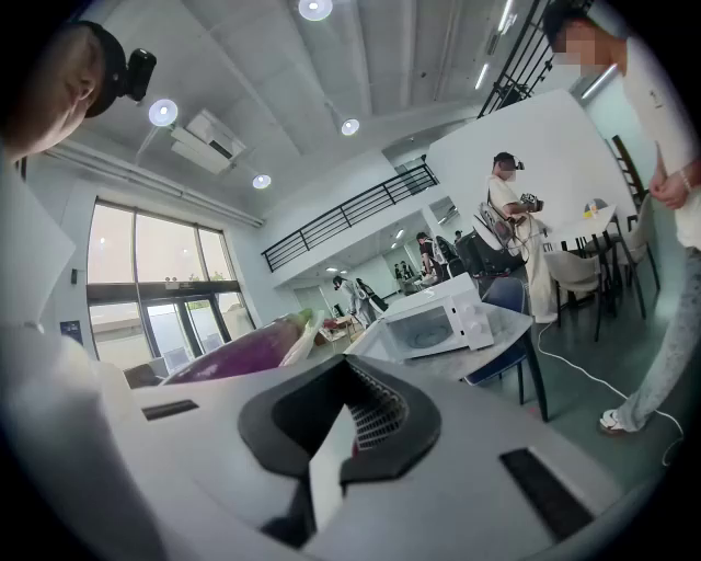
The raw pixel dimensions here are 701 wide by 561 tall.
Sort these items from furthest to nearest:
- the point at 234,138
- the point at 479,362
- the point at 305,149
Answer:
the point at 305,149 > the point at 234,138 > the point at 479,362

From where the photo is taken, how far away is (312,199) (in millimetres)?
4416

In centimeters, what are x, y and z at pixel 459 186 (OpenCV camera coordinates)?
(251.3, -205.2, 307.9)

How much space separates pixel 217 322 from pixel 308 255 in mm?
2807

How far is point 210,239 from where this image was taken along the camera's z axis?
3.542 meters

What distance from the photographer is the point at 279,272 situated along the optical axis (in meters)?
4.745

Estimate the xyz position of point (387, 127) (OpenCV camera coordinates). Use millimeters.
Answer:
(1123, -4371, 3806)

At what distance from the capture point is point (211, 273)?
3.281 m

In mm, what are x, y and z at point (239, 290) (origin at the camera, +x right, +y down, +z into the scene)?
(-2844, 360, 3850)

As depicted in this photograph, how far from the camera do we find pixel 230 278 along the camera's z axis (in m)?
3.814

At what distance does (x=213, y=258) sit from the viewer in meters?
3.451

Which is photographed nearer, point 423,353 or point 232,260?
point 423,353

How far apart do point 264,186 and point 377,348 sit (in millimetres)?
4719

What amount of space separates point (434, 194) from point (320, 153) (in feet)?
11.049

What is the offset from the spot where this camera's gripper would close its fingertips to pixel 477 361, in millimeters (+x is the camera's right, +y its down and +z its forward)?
(466, 248, 362)

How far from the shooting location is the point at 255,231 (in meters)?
4.872

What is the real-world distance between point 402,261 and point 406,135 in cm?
397.8

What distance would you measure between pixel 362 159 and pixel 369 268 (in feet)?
11.302

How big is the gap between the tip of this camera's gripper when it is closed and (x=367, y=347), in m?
0.562

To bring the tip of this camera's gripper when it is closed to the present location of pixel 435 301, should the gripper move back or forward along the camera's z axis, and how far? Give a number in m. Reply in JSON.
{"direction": "forward", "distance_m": 0.490}

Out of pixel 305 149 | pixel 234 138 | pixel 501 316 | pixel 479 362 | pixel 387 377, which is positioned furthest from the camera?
pixel 305 149

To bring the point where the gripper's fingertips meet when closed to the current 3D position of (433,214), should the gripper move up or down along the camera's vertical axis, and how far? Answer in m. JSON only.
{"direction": "up", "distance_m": 1.668}

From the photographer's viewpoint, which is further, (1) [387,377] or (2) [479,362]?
(2) [479,362]

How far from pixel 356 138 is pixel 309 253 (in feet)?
11.931

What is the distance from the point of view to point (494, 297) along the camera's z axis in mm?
825

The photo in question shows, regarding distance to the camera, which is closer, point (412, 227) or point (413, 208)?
point (413, 208)

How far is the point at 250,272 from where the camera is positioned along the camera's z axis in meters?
4.122
